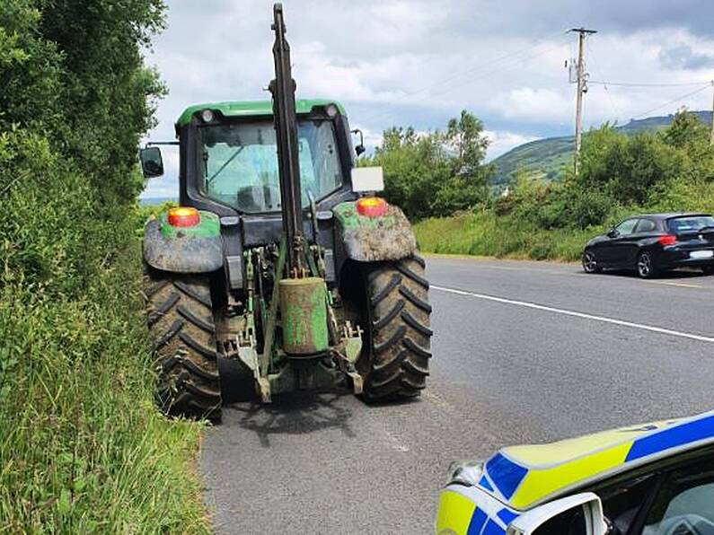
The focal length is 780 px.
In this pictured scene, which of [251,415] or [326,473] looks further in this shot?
[251,415]

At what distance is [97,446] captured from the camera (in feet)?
12.0

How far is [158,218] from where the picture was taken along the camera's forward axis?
6113 millimetres

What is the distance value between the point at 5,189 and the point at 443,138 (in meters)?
55.5

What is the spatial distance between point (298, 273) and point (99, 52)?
320 inches

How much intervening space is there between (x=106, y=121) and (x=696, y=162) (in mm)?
24273

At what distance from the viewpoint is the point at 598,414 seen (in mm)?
5926

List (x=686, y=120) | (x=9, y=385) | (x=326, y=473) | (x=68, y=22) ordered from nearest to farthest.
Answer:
(x=9, y=385)
(x=326, y=473)
(x=68, y=22)
(x=686, y=120)

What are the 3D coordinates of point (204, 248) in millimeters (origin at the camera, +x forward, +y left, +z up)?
(5914, 1160, 147)

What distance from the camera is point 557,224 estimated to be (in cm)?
3052

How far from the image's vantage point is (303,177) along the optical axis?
6.90 meters

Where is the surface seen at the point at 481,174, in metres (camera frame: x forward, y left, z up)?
(57.16, -9.17, 6.83)

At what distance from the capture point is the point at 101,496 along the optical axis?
3322 millimetres

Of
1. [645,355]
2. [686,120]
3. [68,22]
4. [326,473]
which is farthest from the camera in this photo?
[686,120]

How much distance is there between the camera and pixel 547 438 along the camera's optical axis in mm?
5355

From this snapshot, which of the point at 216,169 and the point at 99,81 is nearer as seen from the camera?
the point at 216,169

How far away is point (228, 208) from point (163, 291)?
3.83ft

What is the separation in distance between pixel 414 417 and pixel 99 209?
8.68 m

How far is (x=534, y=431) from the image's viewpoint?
5551 mm

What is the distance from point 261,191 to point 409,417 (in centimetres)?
235

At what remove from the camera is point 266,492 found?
461 cm

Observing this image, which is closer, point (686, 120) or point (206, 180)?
point (206, 180)

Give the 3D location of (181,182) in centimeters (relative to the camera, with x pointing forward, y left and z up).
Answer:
(687, 155, 75)
